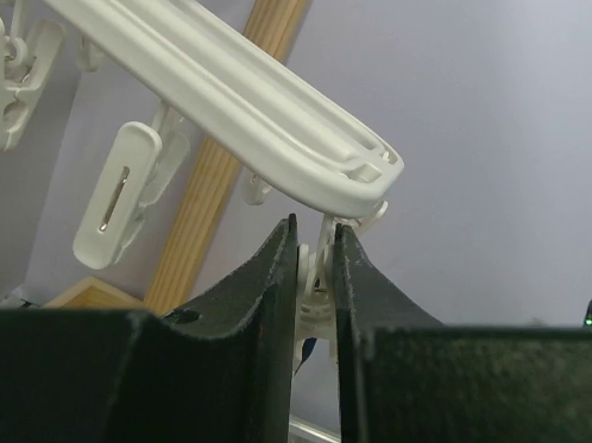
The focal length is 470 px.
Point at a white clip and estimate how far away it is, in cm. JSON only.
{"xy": [145, 157], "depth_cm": 14.5}
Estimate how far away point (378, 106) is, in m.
0.546
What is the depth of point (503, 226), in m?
0.571
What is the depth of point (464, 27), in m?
0.513
